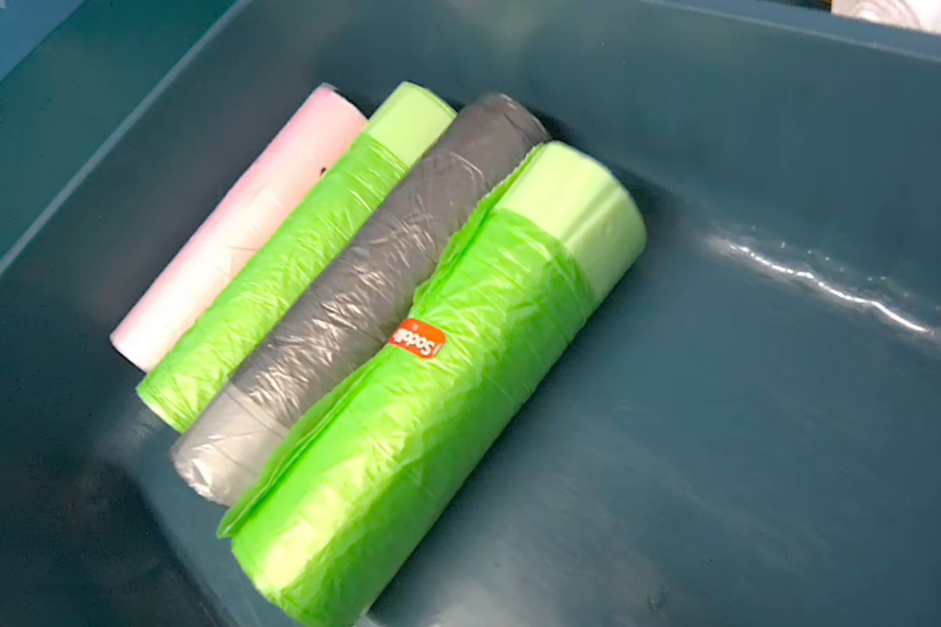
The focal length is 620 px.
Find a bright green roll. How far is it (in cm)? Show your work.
Position in the image: (414, 114)
Edge pixels: (156, 414), (433, 94)
Apparent size = √((433 - 156)² + (414 - 94)²) = 423 px
Real size ≈ 14.9 cm
Depth = focal length × real size / apparent size = 620 × 14.9 / 423 = 21.8 cm
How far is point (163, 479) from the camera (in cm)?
25.6
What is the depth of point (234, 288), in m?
0.229
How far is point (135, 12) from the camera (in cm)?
46.4
